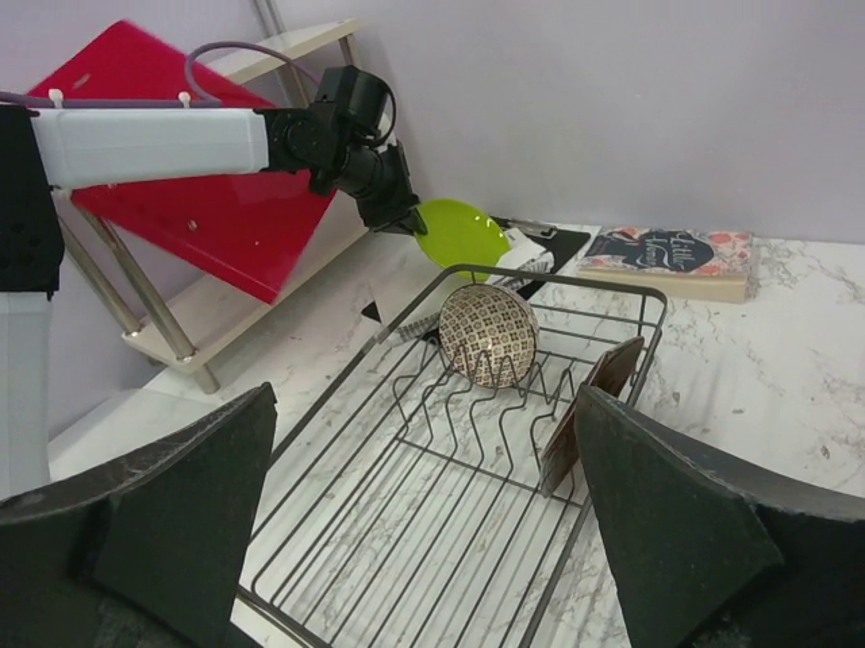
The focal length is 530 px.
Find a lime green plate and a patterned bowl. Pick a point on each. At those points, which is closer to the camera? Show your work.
Lime green plate: pixel (464, 235), depth ~ 73.2 cm
Patterned bowl: pixel (488, 324), depth ~ 55.8 cm
Comparison: 55.8 < 73.2
Closer to the camera: patterned bowl
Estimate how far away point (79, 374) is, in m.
0.770
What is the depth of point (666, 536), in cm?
9.1
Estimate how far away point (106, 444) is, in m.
0.705
